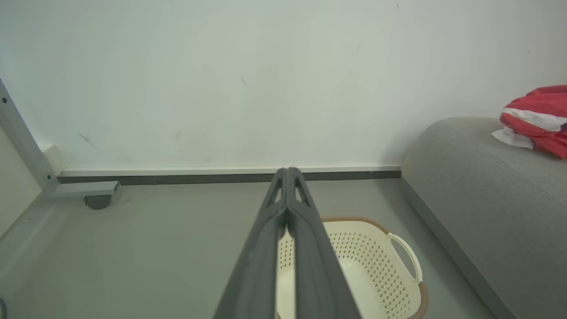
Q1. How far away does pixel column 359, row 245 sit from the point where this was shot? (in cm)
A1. 55.8 cm.

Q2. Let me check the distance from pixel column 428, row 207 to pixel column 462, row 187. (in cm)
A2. 12.4 cm.

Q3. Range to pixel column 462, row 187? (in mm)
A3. 534 mm.

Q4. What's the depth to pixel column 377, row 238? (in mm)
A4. 523 mm.

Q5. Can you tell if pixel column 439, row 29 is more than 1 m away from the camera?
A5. Nope.

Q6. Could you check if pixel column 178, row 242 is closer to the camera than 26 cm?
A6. Nope.

